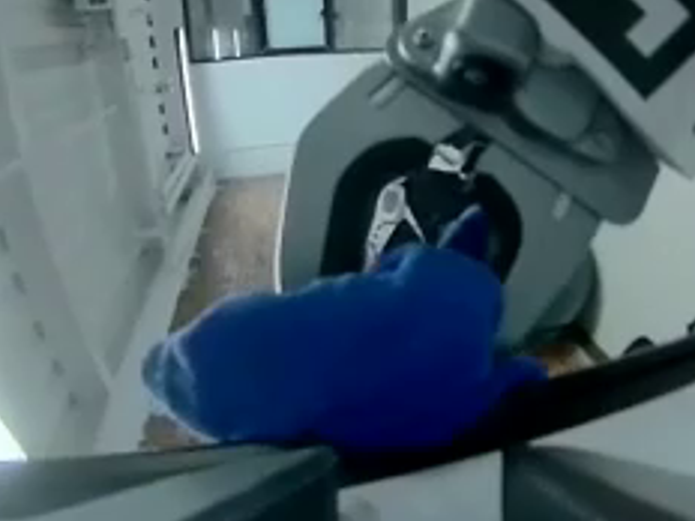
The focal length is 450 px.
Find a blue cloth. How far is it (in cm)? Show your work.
Location: (384, 357)
Edges: (190, 424), (503, 310)
Size in pixels = sqrt((503 - 190)**2 + (424 - 310)**2) = 333 px
True size ~ 9.1 cm
Depth = focal length * true size / size in pixels = 450 * 9.1 / 333 = 12.3 cm
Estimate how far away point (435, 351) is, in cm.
11.6
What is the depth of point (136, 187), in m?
3.26
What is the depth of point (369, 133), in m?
0.15
